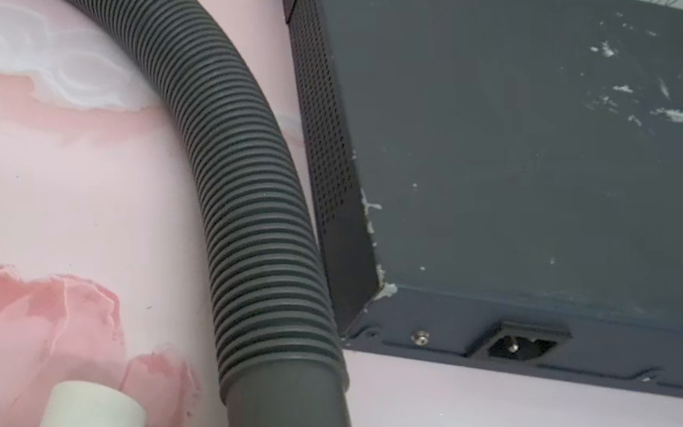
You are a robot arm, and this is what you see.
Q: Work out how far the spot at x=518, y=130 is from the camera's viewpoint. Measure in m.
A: 0.331 m
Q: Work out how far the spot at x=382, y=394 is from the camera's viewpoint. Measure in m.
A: 0.244 m
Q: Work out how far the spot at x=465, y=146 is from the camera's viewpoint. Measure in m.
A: 0.303 m
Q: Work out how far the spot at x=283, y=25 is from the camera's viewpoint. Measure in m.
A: 0.414 m
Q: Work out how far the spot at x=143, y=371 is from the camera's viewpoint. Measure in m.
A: 0.203 m
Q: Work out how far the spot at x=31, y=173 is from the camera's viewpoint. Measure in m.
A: 0.240 m
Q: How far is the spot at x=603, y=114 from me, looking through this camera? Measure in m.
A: 0.372 m
